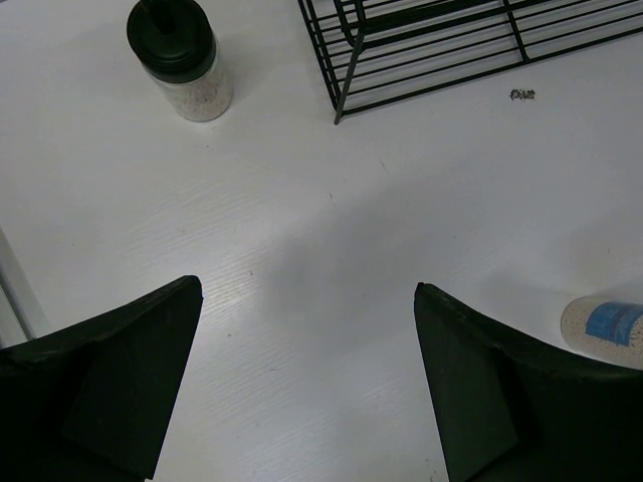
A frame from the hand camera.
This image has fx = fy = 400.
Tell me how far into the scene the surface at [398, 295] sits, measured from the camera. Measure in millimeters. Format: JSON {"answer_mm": 407}
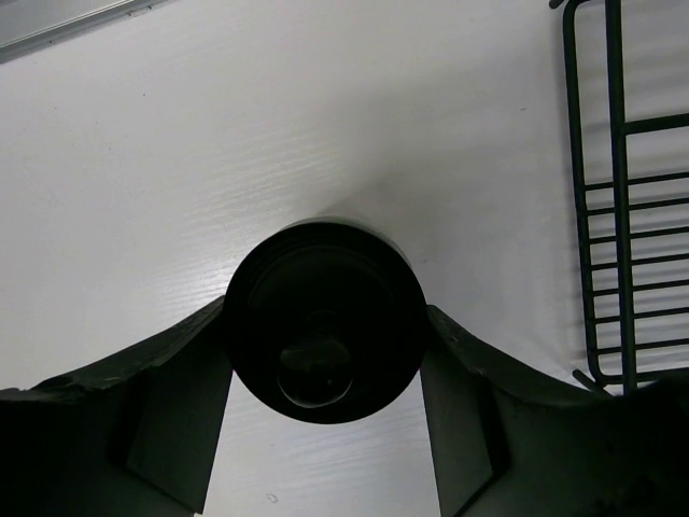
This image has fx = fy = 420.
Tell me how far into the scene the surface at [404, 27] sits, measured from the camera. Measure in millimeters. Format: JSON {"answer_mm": 215}
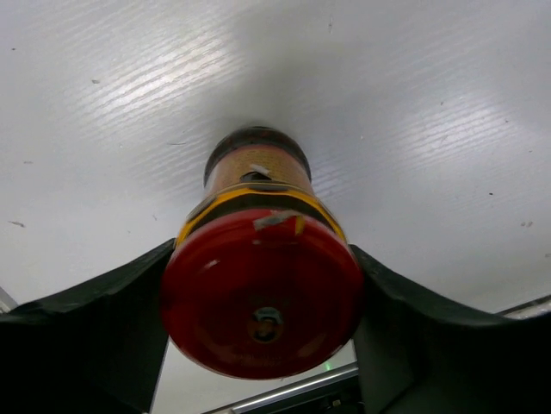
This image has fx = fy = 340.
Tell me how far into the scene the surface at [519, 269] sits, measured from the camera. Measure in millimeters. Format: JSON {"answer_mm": 278}
